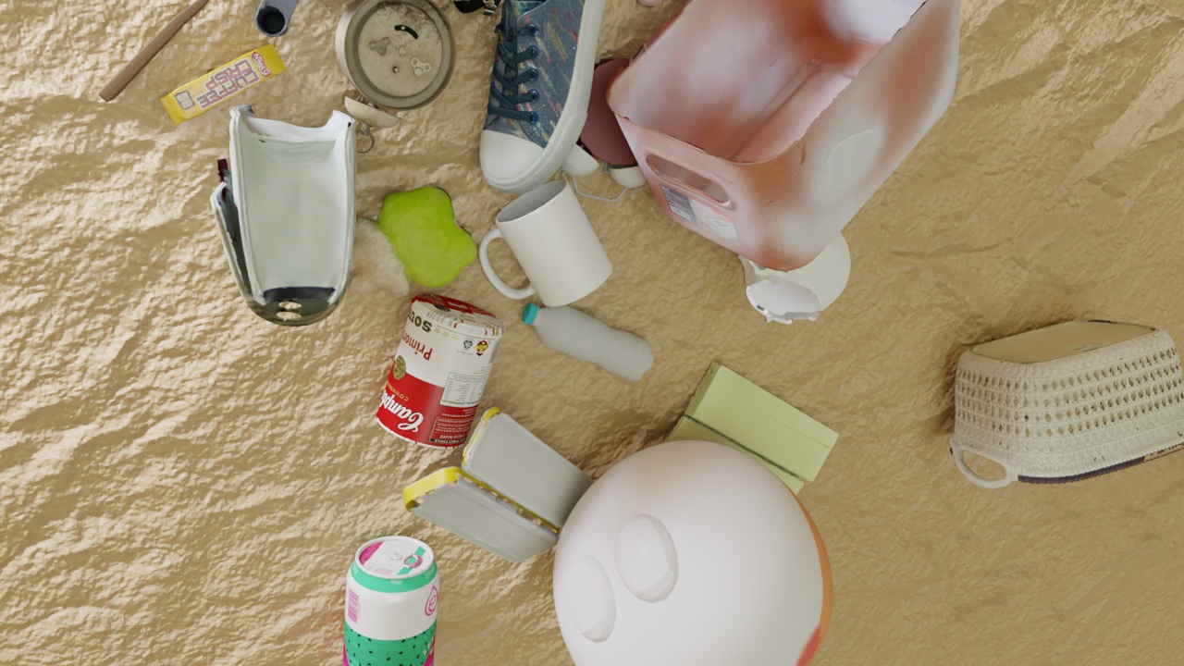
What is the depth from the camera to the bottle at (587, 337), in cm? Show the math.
Edges: (523, 312), (652, 365)
Actual size across the line of sight ≈ 13.6 cm
Size in the image = √((652 - 523)² + (365 - 312)²) = 139 px
Focal length ≈ 850 px
Distance = focal length × actual size / size in the image = 850 × 13.6 / 139 = 83.2 cm
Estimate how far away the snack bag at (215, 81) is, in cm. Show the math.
Edges: (166, 113), (278, 53)
Actual size across the line of sight ≈ 10.1 cm
Size in the image = √((278 - 166)² + (113 - 53)²) = 127 px
Distance = focal length × actual size / size in the image = 850 × 10.1 / 127 = 67.6 cm
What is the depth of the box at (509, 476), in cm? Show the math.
Edges: (441, 468), (548, 549)
Actual size across the line of sight ≈ 13.0 cm
Size in the image = √((548 - 441)² + (549 - 468)²) = 134 px
Distance = focal length × actual size / size in the image = 850 × 13.0 / 134 = 82.5 cm
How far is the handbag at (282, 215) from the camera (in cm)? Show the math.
Edges: (285, 122), (285, 326)
Actual size across the line of sight ≈ 15.3 cm
Size in the image = 326 - 122 = 204 px
Distance = focal length × actual size / size in the image = 850 × 15.3 / 204 = 63.8 cm
